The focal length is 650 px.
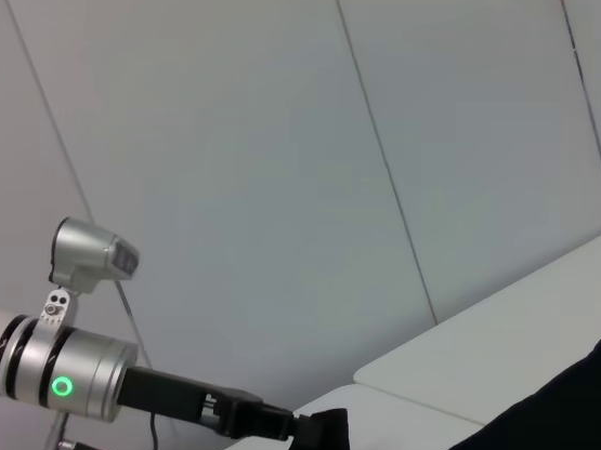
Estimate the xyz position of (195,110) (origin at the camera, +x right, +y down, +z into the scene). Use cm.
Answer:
(-12.7, -13.9, 80.5)

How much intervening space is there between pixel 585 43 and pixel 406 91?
32.3 cm

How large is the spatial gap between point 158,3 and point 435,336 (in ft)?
1.78

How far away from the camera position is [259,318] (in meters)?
0.84

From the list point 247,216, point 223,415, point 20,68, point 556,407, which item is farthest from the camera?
point 247,216

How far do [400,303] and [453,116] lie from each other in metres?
0.28

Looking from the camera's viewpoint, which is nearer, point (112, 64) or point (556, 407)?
point (556, 407)

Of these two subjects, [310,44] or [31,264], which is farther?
[310,44]

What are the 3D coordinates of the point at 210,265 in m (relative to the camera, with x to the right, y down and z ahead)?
(-0.111, 0.050, 0.817)

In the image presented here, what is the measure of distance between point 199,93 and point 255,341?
318mm

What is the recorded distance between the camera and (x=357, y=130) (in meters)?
0.90

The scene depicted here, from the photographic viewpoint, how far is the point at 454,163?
0.96 m

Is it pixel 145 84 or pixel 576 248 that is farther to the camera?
pixel 576 248

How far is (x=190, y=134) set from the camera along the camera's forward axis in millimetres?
803

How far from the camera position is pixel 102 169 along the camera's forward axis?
764 millimetres

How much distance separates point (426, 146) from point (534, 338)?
1.045 ft

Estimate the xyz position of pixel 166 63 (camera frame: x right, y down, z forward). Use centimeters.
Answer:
(-15.9, -19.2, 79.0)

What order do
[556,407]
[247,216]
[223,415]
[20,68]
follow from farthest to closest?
[247,216], [20,68], [556,407], [223,415]

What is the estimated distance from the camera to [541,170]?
40.30 inches

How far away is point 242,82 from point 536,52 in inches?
19.06

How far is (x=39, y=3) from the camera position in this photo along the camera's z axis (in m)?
0.73

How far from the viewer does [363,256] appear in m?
0.90

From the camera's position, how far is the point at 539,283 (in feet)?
3.06
